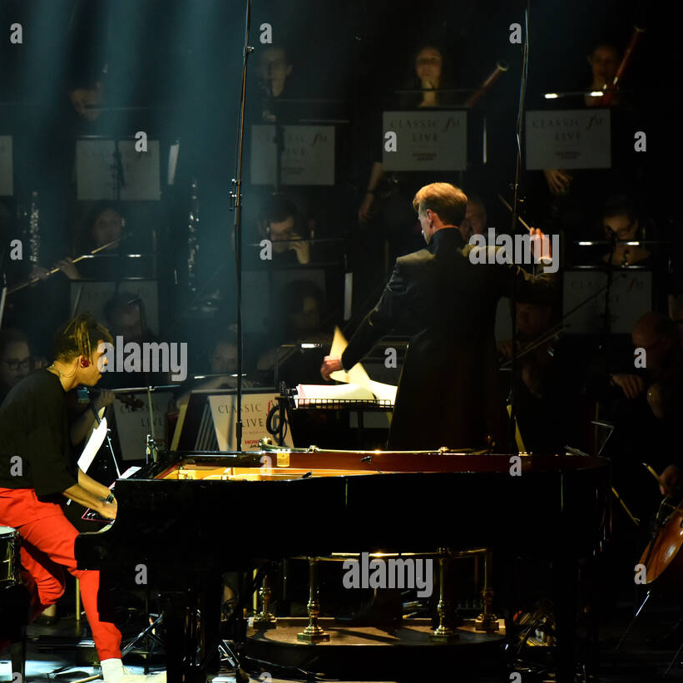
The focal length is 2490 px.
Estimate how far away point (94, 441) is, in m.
10.69
